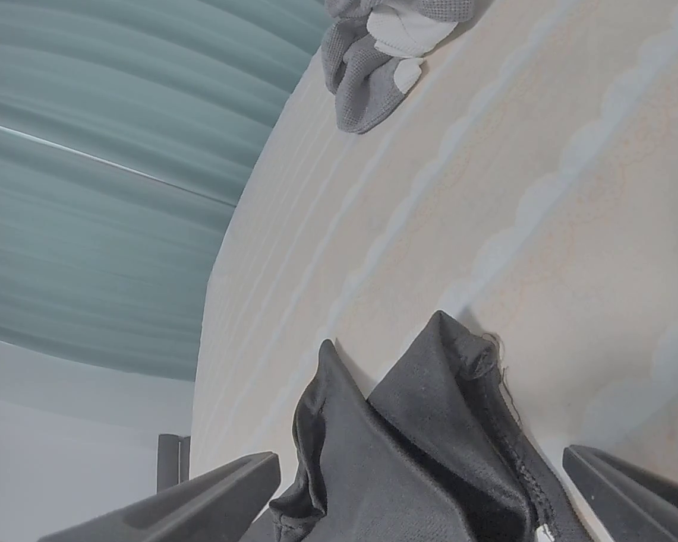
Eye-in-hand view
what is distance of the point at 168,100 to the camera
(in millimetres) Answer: 1234 mm
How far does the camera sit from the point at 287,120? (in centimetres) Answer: 85.9 cm
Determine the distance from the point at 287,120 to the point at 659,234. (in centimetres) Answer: 93.4 cm
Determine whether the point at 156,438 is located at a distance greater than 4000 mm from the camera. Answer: no
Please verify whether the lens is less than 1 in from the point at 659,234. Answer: no
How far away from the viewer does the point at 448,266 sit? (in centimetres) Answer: 14.1 cm
